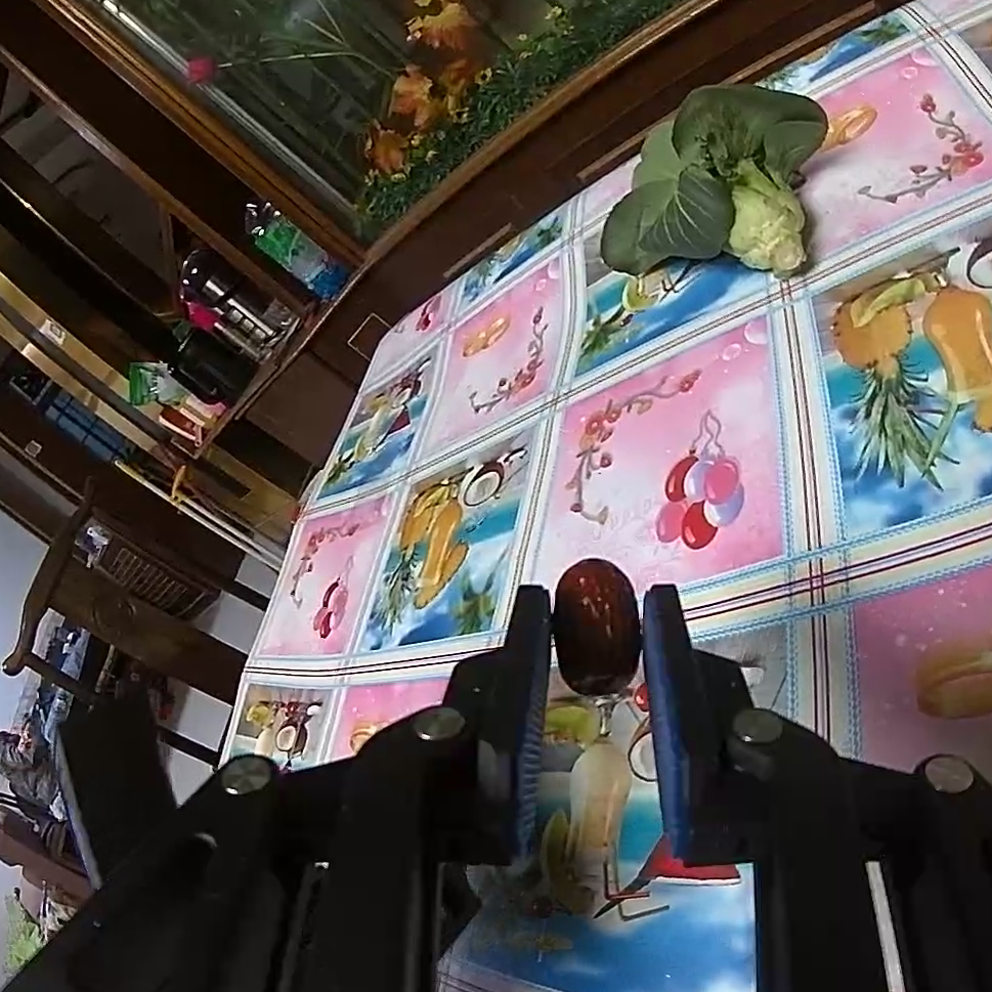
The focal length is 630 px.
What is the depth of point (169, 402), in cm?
169.4
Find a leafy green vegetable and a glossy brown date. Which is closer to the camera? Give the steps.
Leafy green vegetable: pixel (717, 184), depth: about 27.0 cm
Glossy brown date: pixel (594, 627), depth: about 11.7 cm
Compare the depths: 11.7 < 27.0
Closer: glossy brown date
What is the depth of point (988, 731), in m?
0.125
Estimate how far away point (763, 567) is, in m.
0.204
